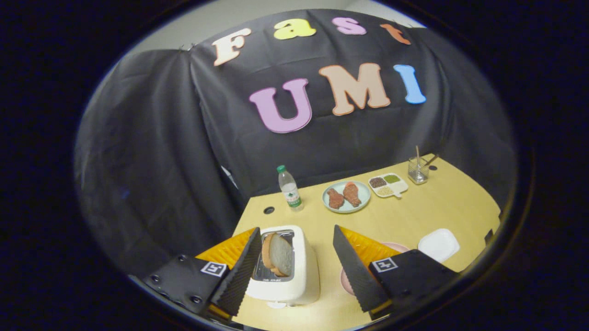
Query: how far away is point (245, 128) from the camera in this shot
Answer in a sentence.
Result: Seen from the camera, point (245, 128) lies at a depth of 813 millimeters.
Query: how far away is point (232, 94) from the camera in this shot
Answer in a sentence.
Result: Seen from the camera, point (232, 94) lies at a depth of 719 millimeters.
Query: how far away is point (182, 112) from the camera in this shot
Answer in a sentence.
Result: Seen from the camera, point (182, 112) lies at a depth of 632 millimeters.
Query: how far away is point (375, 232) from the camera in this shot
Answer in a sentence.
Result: Seen from the camera, point (375, 232) lies at a depth of 391 millimeters.
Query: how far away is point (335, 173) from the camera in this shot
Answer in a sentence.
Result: Seen from the camera, point (335, 173) lies at a depth of 880 millimeters.
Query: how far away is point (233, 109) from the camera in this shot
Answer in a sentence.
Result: Seen from the camera, point (233, 109) lies at a depth of 756 millimeters.
